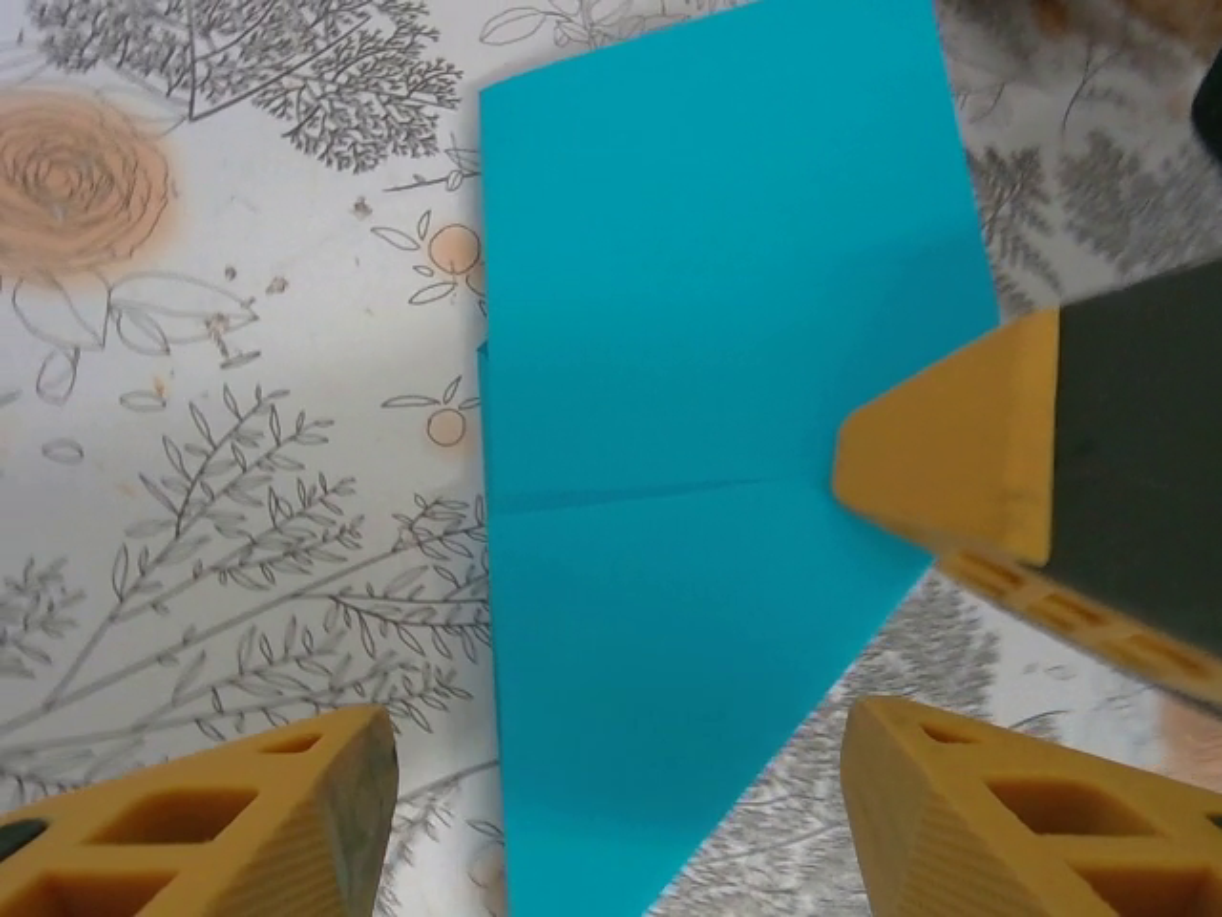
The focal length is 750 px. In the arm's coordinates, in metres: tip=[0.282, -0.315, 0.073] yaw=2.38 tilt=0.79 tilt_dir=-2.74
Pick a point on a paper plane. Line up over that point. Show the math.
Paper plane: pixel (707, 423)
Where the gripper would land: (526, 718)
Gap right in the image: about 0.030 m
Gap up in the image: about 0.053 m
Image right, in the arm's axes = (cos(yaw), sin(yaw)) = (cos(2.38), sin(2.38)) = (-0.724, 0.690)
Image up, in the arm's axes = (-sin(yaw), cos(yaw)) = (-0.690, -0.724)
Move = gap right * image right + gap up * image up = 0.030 * (-0.724, 0.690) + 0.053 * (-0.690, -0.724) = (-0.058, -0.018) m
Target = tip + move = (0.282, -0.315) + (-0.058, -0.018) = (0.224, -0.333) m
Distance to move = sqrt((-0.058)^2 + (-0.018)^2) = 0.061 m
Lined up before moving (within 0.02 m)? 0.061 >= 0.02, so no
